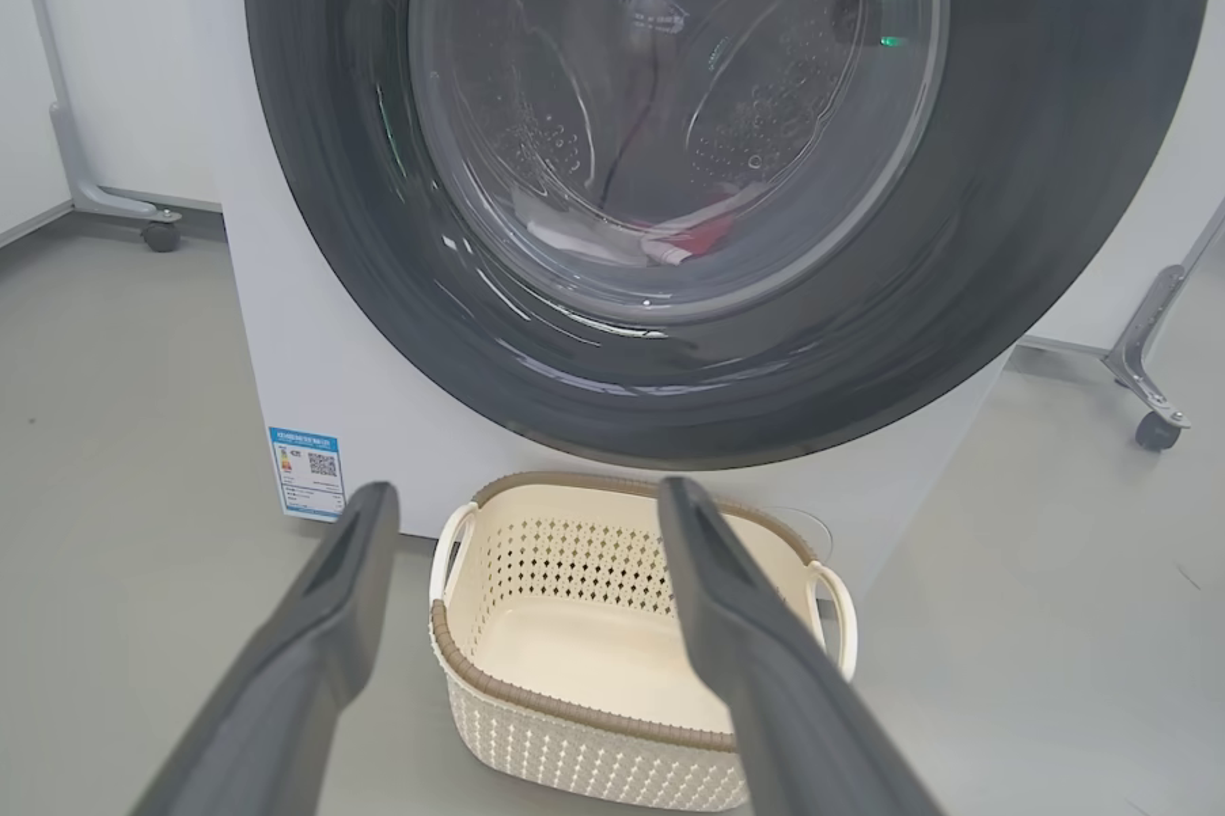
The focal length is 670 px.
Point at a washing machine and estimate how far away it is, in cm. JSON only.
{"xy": [682, 169], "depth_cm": 47.7}
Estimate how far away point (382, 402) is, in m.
0.573
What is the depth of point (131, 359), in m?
0.931
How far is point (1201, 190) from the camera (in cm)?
90.6
